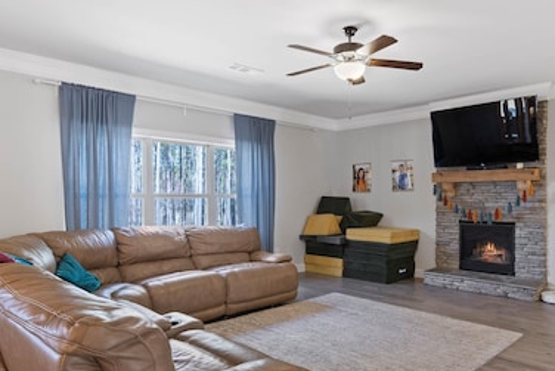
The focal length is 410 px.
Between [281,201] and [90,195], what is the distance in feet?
9.24

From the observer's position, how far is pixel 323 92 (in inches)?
217

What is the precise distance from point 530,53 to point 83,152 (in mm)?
4689

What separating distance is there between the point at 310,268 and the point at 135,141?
333 centimetres

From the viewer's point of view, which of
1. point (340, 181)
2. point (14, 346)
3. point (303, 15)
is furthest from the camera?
point (340, 181)

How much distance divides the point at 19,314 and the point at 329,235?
17.8 feet

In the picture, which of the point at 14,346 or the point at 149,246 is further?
the point at 149,246

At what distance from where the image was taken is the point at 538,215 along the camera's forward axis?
4.87 metres

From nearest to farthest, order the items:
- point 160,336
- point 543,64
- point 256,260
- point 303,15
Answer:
point 160,336
point 303,15
point 543,64
point 256,260

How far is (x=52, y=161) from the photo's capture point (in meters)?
4.62

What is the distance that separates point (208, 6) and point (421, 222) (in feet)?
14.7

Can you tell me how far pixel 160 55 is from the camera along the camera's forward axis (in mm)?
4308

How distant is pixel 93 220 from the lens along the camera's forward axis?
474cm

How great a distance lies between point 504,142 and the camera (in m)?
5.04

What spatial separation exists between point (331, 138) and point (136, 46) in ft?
13.5

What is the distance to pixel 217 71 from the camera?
15.7 ft

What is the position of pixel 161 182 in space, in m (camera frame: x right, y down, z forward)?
(-1.44, -0.02, 5.52)

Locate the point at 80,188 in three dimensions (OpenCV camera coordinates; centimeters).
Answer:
(-205, 5, 468)

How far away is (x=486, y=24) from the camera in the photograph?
3176mm

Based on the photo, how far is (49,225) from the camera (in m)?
4.57

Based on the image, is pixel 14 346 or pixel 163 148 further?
pixel 163 148

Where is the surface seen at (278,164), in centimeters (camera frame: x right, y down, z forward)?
(5, -31, 661)

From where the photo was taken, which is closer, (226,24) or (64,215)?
(226,24)
